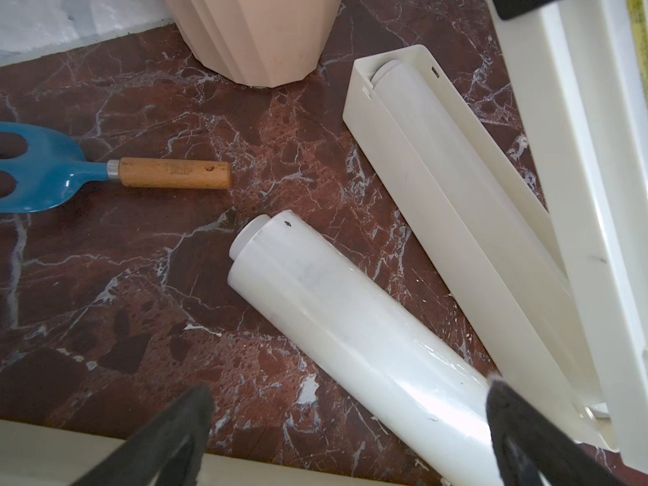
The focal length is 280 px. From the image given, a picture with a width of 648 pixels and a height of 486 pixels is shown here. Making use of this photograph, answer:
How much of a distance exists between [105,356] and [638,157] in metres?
0.322

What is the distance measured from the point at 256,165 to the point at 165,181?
77 mm

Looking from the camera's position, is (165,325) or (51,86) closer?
(165,325)

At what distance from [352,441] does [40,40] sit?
45.6 cm

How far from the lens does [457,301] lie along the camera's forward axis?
0.254 meters

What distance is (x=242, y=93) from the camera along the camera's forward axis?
0.300m

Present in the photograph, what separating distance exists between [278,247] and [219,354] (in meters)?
0.096

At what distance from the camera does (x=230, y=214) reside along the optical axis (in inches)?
9.99

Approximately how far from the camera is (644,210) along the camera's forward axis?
0.111 metres

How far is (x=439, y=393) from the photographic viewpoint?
0.554 feet

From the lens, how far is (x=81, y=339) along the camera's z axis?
8.16 inches

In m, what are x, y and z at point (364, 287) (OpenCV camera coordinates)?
(0.029, 0.028, 0.187)

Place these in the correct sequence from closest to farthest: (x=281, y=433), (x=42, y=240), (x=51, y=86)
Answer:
(x=281, y=433)
(x=42, y=240)
(x=51, y=86)

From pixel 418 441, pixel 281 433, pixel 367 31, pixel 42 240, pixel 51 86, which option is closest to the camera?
pixel 418 441

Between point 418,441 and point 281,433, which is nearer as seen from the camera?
point 418,441

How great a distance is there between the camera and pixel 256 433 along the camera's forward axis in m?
0.202

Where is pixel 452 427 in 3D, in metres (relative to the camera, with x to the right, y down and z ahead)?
(0.080, 0.108, 0.166)

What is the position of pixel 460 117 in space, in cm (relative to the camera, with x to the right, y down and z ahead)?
(12.6, -10.8, 24.1)

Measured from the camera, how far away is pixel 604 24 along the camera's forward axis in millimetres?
101

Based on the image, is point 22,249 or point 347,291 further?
point 22,249

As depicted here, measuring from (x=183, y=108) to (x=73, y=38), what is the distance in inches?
5.72

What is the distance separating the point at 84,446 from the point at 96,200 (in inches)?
6.45

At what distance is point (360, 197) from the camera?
280 millimetres
